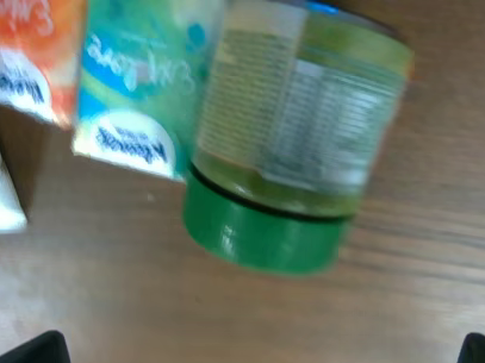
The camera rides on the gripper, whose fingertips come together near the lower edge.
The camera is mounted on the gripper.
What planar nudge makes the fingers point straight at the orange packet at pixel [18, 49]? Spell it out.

Nine centimetres to the left / seven centimetres up.

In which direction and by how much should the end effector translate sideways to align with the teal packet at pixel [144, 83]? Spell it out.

Four centimetres to the left.

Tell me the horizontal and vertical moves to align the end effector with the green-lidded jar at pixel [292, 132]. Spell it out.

One centimetre to the right / four centimetres up.

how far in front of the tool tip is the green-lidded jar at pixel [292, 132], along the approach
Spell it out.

Four centimetres.

